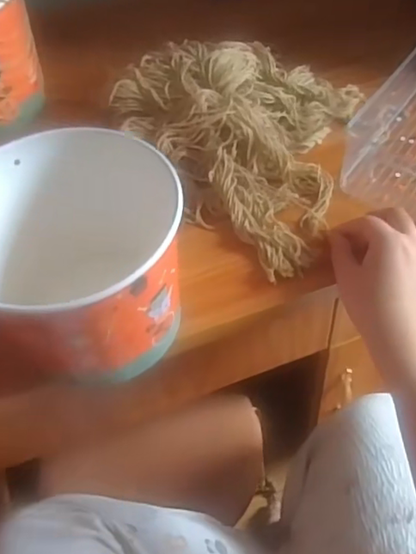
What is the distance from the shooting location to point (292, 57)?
0.751 m

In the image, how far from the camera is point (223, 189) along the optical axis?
1.796ft

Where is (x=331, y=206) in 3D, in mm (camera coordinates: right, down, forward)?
(123, -69, 558)

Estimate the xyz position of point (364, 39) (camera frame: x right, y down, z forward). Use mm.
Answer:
(207, -310, 744)

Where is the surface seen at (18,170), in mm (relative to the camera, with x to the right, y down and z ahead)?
(-140, -79, 449)

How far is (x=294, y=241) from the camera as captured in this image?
52.2cm

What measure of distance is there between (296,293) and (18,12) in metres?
0.392

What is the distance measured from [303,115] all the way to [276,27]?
0.241 m

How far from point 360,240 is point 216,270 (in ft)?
0.438

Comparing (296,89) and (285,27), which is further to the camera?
(285,27)

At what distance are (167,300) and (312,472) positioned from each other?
307mm

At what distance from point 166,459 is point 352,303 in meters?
0.354

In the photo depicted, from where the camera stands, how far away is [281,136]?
1.961 feet

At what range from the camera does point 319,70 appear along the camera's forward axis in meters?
0.729

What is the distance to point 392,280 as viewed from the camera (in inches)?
17.92

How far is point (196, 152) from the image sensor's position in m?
0.567

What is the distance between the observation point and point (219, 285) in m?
0.521

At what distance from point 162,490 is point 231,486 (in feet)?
0.274

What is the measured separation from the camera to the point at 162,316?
43.5 centimetres
